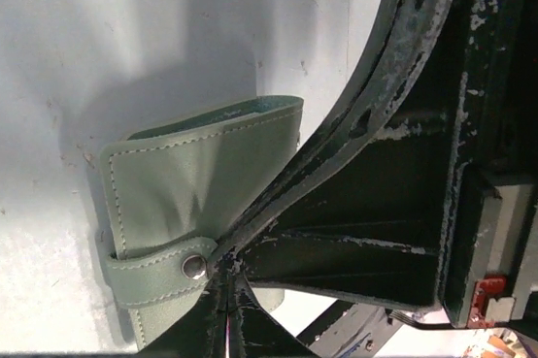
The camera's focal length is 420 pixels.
Q: Is the snap strap at 152,272 further left than the gripper is?
A) No B) Yes
A: B) Yes
